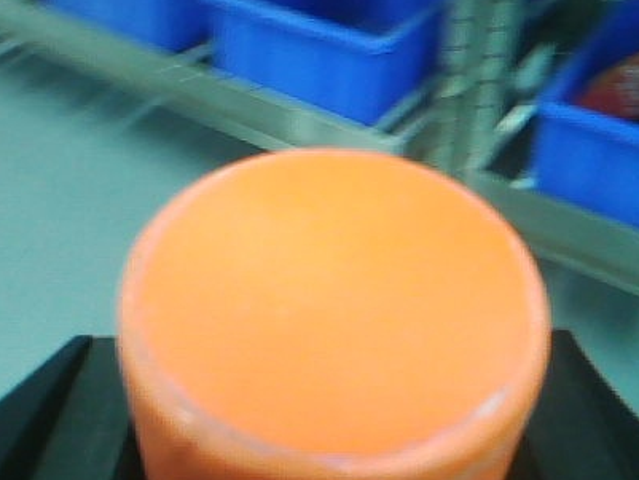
Determine whether the point at (10, 455) or the point at (419, 74) is closer to the camera. Return JSON. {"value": "point at (10, 455)"}
How far does the camera sit from the orange cylinder at (335, 340), in inches? Return JSON. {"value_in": 3.5}
Determine the additional camera distance of the point at (576, 168) over the point at (427, 276). Give it in inches. Return JSON. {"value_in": 42.9}
In this image, which is closer: the point at (193, 147) or the point at (340, 251)? Return JSON. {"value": "point at (340, 251)"}
